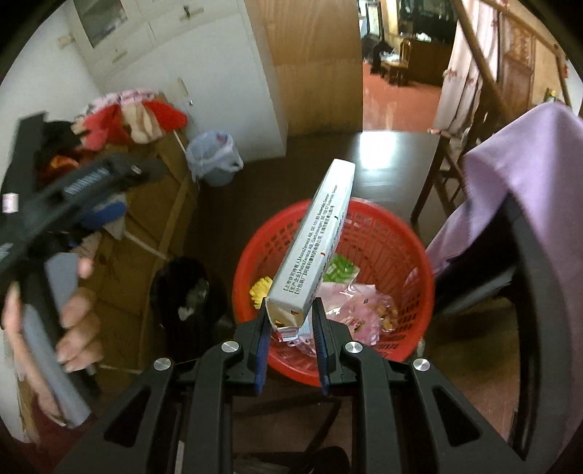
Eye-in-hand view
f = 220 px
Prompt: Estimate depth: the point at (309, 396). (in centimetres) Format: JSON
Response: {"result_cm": 62.3}

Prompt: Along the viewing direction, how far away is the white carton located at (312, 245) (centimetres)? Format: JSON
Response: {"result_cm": 11.5}

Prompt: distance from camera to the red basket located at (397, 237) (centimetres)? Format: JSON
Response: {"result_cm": 24.4}

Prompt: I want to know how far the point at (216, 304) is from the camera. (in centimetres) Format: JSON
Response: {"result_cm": 74.7}

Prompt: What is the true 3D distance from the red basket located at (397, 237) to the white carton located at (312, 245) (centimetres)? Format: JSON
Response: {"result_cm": 17.2}

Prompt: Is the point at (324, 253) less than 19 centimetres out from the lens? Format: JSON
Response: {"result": true}

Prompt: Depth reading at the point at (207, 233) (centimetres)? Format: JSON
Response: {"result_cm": 100.2}

